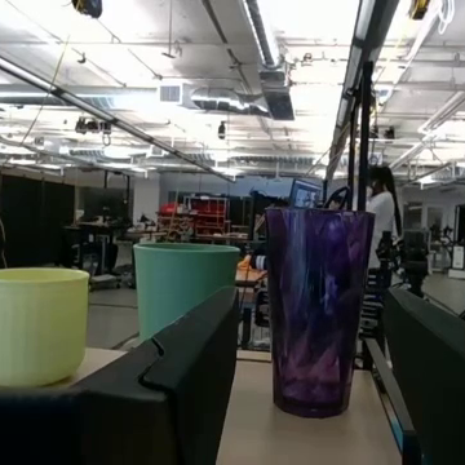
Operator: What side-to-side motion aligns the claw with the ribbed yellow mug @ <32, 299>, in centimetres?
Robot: Left by 20.8 centimetres.
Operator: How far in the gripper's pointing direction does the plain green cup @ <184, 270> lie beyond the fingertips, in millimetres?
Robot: 183 millimetres.
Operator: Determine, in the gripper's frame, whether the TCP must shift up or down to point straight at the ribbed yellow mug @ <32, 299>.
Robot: Down.
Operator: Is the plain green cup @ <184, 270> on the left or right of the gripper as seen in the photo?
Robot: Left.
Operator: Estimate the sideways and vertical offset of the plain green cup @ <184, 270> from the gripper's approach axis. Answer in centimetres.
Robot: Left by 8.2 centimetres, down by 7.3 centimetres.
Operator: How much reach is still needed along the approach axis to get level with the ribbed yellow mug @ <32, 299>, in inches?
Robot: 7.7 inches.
